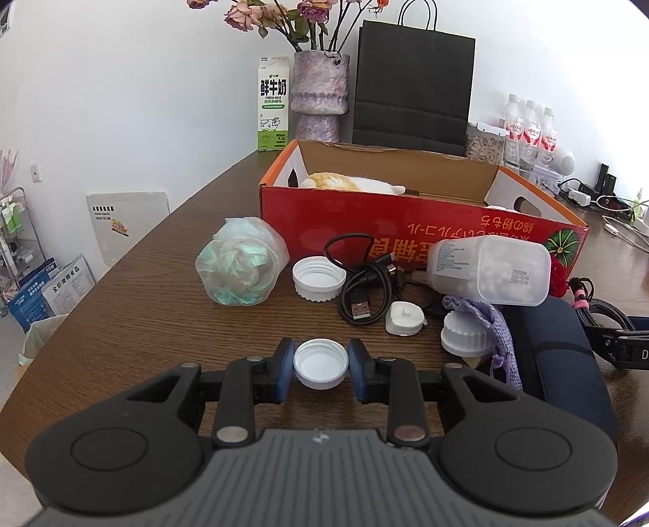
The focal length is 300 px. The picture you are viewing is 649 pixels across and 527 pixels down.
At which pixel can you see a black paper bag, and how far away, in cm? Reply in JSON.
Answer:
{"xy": [414, 81], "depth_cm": 55.2}

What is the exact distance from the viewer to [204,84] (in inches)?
27.19

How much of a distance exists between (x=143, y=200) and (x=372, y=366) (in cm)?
107.0

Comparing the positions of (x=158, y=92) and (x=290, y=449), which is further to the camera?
(x=158, y=92)

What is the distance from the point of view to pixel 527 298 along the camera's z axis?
0.16 meters

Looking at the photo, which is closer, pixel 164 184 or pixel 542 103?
pixel 542 103

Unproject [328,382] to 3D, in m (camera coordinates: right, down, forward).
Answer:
(0.003, 0.050, 0.130)

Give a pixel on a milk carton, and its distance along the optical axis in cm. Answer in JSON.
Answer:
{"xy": [274, 108], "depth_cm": 63.2}

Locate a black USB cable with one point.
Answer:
(365,284)

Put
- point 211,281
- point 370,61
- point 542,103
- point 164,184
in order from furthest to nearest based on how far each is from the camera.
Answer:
point 164,184 → point 542,103 → point 370,61 → point 211,281

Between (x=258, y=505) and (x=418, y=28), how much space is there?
2.515ft

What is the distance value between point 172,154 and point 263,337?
855mm

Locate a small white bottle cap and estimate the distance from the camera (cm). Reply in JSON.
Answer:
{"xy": [321, 363], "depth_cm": 13.6}

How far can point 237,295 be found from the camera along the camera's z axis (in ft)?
0.70

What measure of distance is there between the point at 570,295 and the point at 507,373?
0.17 m

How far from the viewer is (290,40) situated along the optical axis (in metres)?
0.52

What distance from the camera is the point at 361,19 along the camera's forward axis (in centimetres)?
54.7

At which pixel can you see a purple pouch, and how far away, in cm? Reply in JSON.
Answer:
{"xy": [495, 324], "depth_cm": 14.2}

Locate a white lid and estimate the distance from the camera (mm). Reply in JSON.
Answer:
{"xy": [319, 278], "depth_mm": 230}

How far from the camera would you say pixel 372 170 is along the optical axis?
1.446 feet

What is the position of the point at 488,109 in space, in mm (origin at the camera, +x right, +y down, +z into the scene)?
(445, -434, 639)

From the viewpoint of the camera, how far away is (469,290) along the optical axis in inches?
6.56

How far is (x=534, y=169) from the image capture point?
58.4cm
